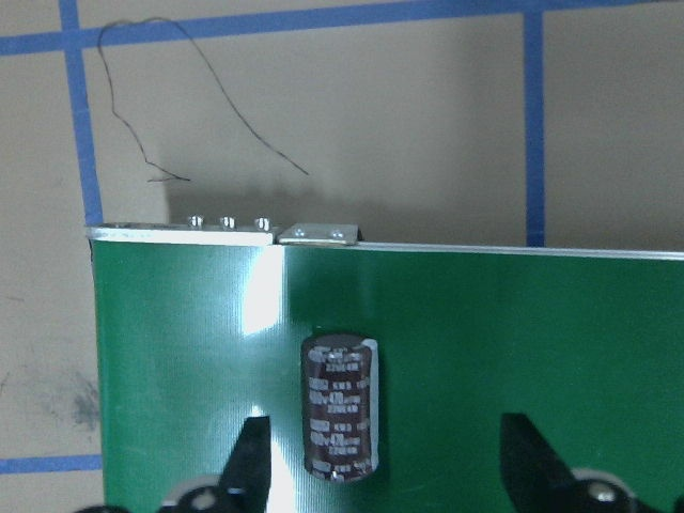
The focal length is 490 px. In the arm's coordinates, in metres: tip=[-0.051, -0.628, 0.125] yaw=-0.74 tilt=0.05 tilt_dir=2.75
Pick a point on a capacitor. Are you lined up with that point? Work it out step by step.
Capacitor: pixel (340, 389)
Where the gripper would land: (380, 382)
Offset right in the picture ~ -0.016 m
Offset up in the picture ~ 0.000 m
Picture right, in the arm's axes = (cos(yaw), sin(yaw)) = (cos(-0.74), sin(-0.74)) = (0.738, -0.674)
Picture up, in the arm's axes = (-sin(yaw), cos(yaw)) = (0.674, 0.738)
Move = offset right * picture right + offset up * picture up = -0.016 * (0.738, -0.674) + 0.000 * (0.674, 0.738) = (-0.012, 0.011) m
Target = tip + move = (-0.051, -0.628) + (-0.012, 0.011) = (-0.063, -0.617) m
Length of the move = sqrt((-0.012)**2 + 0.011**2) = 0.016 m
Lined up (within 0.02 m)? 0.016 < 0.02, so yes
